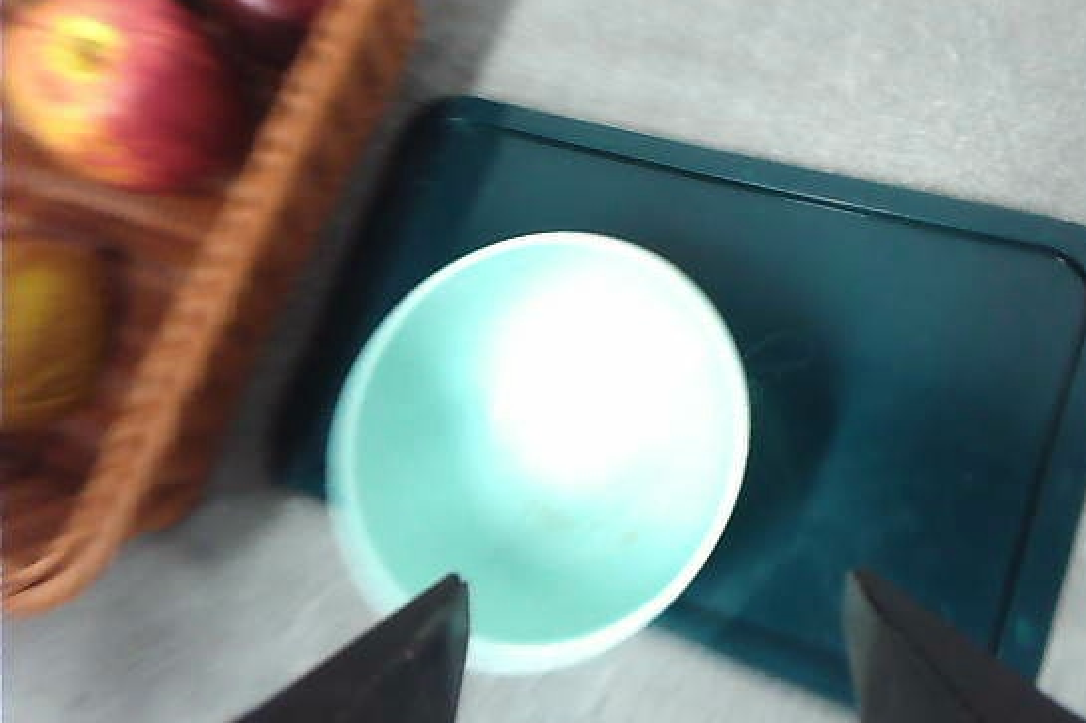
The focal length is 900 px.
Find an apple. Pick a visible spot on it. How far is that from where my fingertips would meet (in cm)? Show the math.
Where the fingertips would meet: pixel (660, 601), depth ~ 12.3 cm
Apple: pixel (106, 84), depth ~ 30.0 cm
Ahead = object depth - fingertip depth = 30.0 - 12.3 = 17.7 cm
Right of the fingertips ~ -18.3 cm
Down from the fingertips ~ -13.0 cm
Distance = sqrt(ahead**2 + right**2 + down**2) = sqrt(17.7**2 + (-18.3)**2 + (-13.0)**2) = 28.6 cm
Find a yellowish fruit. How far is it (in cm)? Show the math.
Position in the image: (44, 329)
Opposite edges: (53, 420), (59, 239)
Size in pixels = sqrt((59 - 53)**2 + (420 - 239)**2) = 181 px
Physical size ~ 6.5 cm
Distance from the camera = focal length * physical size / size in pixels = 900 * 6.5 / 181 = 32.3 cm
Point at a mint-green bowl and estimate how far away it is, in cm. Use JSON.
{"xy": [541, 445], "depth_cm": 30.7}
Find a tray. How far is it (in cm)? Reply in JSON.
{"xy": [937, 411], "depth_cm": 28.1}
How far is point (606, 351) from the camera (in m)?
0.299
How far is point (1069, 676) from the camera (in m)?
0.259
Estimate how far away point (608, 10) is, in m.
0.350
